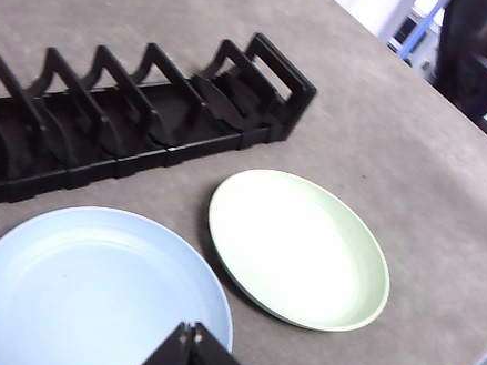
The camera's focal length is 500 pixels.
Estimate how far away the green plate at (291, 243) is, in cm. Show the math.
Physical size ≈ 19.9 cm
Edges: (227, 180), (369, 322)
Size in the image = √((369 − 227)² + (322 − 180)²) = 201 px
Distance from the camera = focal length × physical size / size in the image = 500 × 19.9 / 201 = 49.5 cm
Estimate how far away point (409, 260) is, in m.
0.590
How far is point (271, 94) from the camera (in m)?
0.572
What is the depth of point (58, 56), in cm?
46.4
